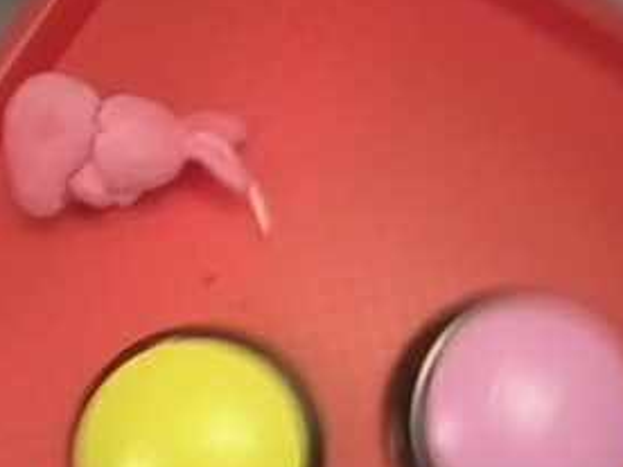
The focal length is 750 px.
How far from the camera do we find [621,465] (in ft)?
0.772

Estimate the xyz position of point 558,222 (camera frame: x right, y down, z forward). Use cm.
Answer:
(9.4, -0.5, 28.5)

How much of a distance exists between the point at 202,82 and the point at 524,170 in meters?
0.127

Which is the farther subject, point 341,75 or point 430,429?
point 341,75

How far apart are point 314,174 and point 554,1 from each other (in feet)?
0.380

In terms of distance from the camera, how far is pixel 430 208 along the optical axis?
0.931ft

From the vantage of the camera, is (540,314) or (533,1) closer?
(540,314)

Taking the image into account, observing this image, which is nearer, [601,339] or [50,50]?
[601,339]

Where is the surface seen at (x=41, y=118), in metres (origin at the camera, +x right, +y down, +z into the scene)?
(-0.088, -0.038, 0.249)

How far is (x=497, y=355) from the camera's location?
243 mm

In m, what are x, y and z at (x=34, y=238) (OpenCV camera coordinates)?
(-0.101, 0.001, 0.273)

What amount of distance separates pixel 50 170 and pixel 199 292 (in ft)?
0.212

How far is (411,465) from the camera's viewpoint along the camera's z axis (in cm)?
24.4

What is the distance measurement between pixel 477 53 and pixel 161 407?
184 millimetres

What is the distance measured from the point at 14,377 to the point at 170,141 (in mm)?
100

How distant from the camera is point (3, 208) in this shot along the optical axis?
0.905 feet

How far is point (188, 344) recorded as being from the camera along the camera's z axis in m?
0.234

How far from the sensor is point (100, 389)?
0.756ft

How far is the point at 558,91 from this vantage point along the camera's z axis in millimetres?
301

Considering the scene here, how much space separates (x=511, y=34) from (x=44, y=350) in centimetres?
21.6

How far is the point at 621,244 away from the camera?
0.931 feet
